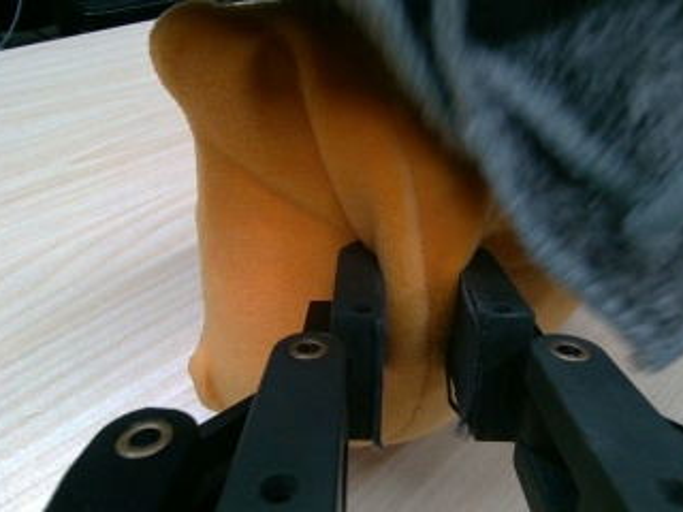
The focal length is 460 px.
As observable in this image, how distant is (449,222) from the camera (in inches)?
3.42

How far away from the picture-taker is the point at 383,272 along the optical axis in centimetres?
8.9

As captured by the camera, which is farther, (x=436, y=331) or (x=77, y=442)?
(x=77, y=442)

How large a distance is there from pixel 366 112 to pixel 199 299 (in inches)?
5.21

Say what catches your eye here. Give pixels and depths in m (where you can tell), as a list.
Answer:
- orange cloth [272,203]: 0.097 m
- grey cloth [605,129]

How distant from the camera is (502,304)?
0.252ft

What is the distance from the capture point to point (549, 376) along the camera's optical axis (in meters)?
0.064

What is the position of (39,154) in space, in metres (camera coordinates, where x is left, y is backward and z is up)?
(0.162, -0.260, 0.055)

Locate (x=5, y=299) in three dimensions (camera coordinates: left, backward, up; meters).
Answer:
(0.133, -0.191, -0.017)

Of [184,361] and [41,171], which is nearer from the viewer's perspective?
[184,361]

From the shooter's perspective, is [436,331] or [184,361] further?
[184,361]

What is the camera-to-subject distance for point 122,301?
7.51 inches

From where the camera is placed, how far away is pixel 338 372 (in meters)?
0.066

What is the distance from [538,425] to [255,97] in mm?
75

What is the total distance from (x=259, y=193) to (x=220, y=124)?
0.050 feet

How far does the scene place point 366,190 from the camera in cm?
8.6

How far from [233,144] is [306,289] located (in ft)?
0.108

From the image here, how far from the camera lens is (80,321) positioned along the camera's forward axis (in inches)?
7.25
